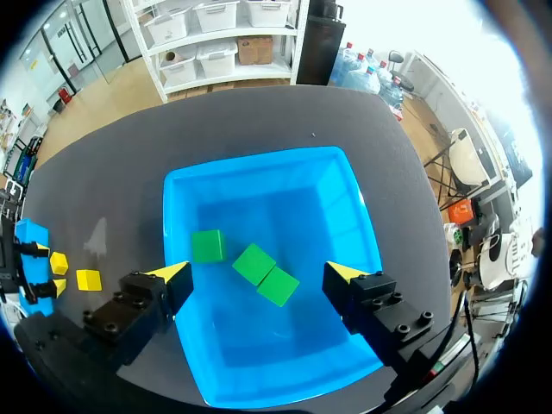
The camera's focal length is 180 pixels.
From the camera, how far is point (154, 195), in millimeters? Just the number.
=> 215
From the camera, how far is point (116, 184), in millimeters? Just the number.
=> 220
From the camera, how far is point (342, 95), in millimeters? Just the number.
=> 291
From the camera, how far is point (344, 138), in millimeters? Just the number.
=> 253
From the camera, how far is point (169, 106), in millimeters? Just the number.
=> 274
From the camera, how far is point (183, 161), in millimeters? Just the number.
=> 232
